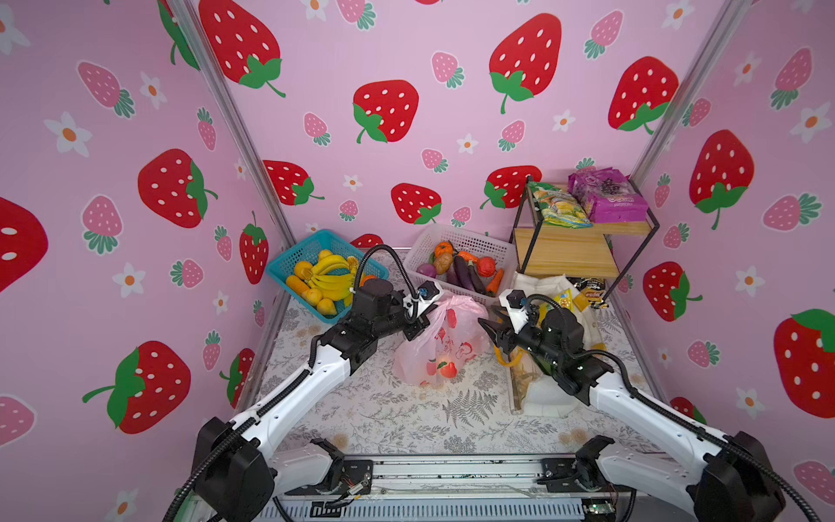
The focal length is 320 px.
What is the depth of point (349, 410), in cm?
86.0
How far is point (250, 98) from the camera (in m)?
0.85
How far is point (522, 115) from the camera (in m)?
0.89
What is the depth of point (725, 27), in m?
0.72
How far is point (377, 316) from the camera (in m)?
0.59
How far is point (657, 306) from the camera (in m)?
0.96
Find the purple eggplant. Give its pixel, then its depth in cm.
(462, 276), 111.3 cm
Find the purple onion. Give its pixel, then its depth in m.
(428, 269), 1.116 m
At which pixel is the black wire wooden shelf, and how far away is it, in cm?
(606, 249), 101.4 cm
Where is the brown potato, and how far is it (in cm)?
(443, 261), 111.5 cm
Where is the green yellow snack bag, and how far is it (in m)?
(561, 208), 0.802 m
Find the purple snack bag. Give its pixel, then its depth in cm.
(607, 195), 80.1 cm
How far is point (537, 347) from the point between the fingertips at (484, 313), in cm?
15.2
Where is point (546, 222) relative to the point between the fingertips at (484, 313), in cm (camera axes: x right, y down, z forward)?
15.5, -22.4, 0.9
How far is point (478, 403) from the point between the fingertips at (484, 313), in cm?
27.5
